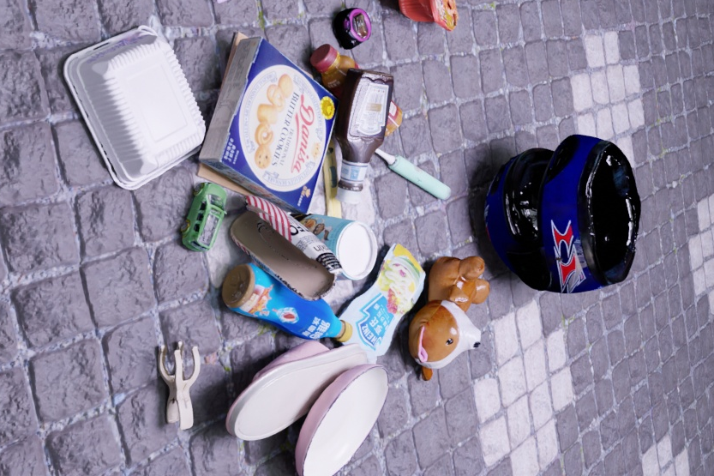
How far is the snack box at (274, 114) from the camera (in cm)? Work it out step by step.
Opposite edges: (287, 57), (245, 189)
True size ≈ 18.7 cm
Size in the image = √((287 - 245)² + (189 - 57)²) = 139 px
Focal length ≈ 790 px
Depth = focal length · true size / size in the image = 790 · 18.7 / 139 = 106.3 cm
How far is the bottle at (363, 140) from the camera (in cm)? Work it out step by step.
Opposite edges: (371, 70), (349, 203)
True size ≈ 19.6 cm
Size in the image = √((371 - 349)² + (203 - 70)²) = 135 px
Depth = focal length · true size / size in the image = 790 · 19.6 / 135 = 114.7 cm
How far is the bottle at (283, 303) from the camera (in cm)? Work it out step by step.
Opposite edges: (224, 277), (348, 340)
True size ≈ 19.2 cm
Size in the image = √((348 - 224)² + (340 - 277)²) = 139 px
Depth = focal length · true size / size in the image = 790 · 19.2 / 139 = 109.1 cm
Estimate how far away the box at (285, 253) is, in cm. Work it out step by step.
Opposite edges: (240, 214), (332, 289)
True size ≈ 15.4 cm
Size in the image = √((332 - 240)² + (289 - 214)²) = 119 px
Depth = focal length · true size / size in the image = 790 · 15.4 / 119 = 102.2 cm
